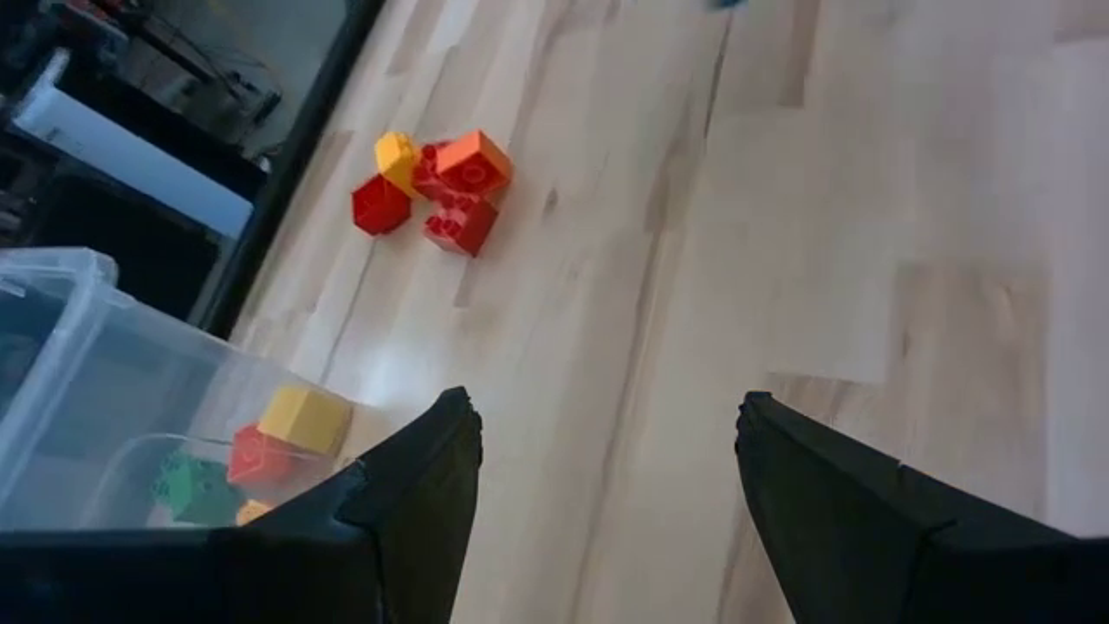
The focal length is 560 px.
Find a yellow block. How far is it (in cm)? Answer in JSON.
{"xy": [305, 418], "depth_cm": 31.3}
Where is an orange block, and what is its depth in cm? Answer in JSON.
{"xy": [475, 165], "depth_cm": 32.8}
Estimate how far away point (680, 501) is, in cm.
21.7
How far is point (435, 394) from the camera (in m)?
0.306
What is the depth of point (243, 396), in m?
0.294
